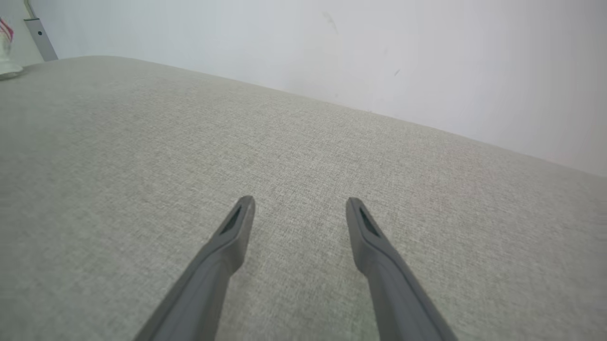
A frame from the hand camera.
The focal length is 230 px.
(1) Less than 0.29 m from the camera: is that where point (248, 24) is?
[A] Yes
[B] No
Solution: B
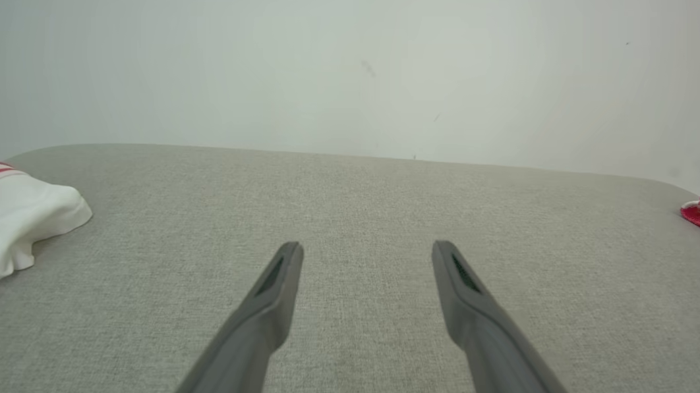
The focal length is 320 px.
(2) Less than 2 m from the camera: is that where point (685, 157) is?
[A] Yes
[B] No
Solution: A
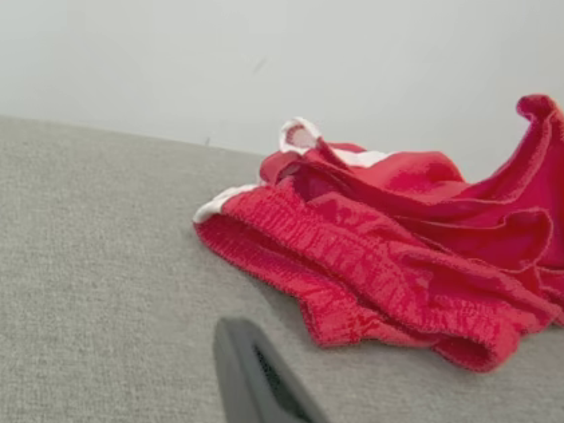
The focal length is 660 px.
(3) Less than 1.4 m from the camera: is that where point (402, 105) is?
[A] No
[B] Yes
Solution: B
